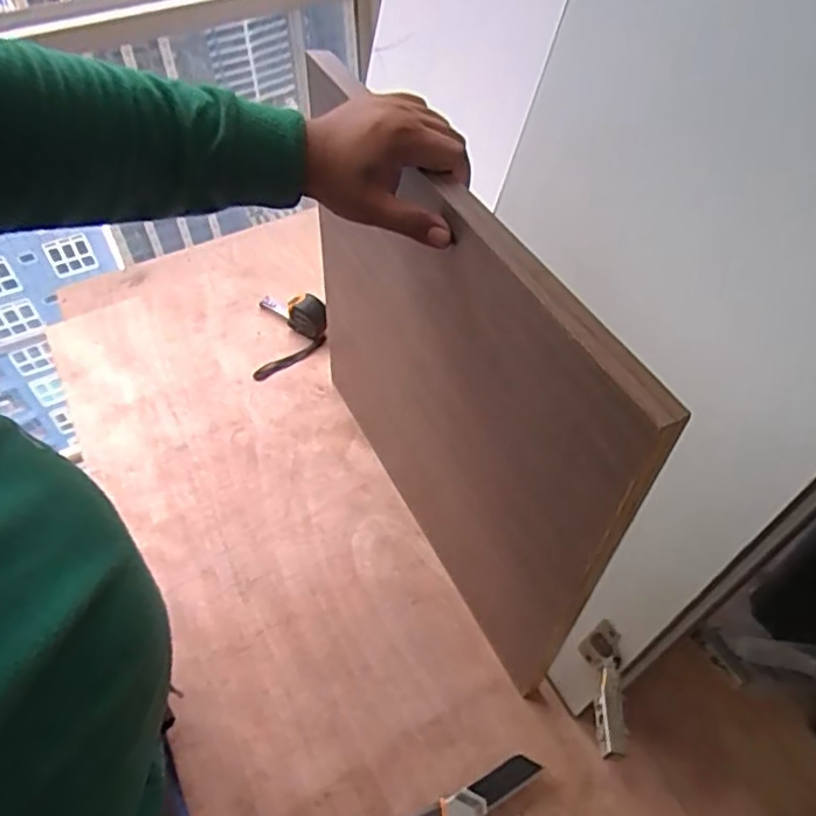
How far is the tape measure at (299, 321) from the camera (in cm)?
95.5
